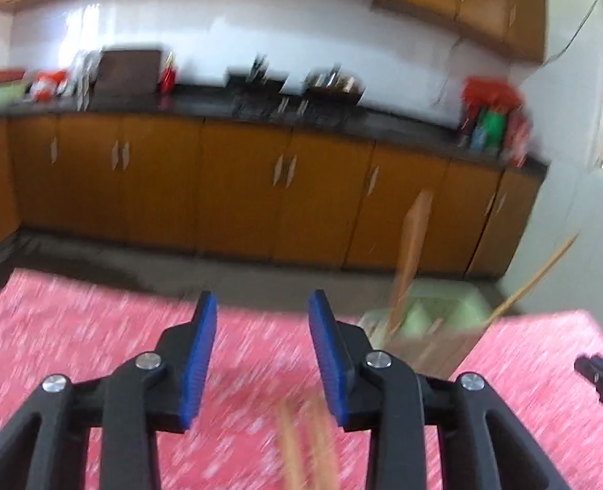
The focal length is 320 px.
Tell me whether point column 51, row 197 is closer to the camera than point column 97, row 244.
A: Yes
B: No
A
How much distance separates the camera from point column 314, row 246?
A: 1.07 m
B: 1.59 m
B
I'd like to know which is nearer the camera: point column 424, row 109 or point column 231, row 465.
A: point column 231, row 465
B: point column 424, row 109
A
Is the gap between the camera and point column 168, row 265 smaller than 0.75 m?
A: No
B: Yes
A
Using depth, how far is point column 314, row 246 from point column 168, row 265?
A: 2.19 m
B: 0.73 m
C: 0.42 m
D: 1.27 m
B
Estimate the camera's range to point column 303, row 115.
A: 2.21 m
B: 3.54 m
C: 1.38 m
C
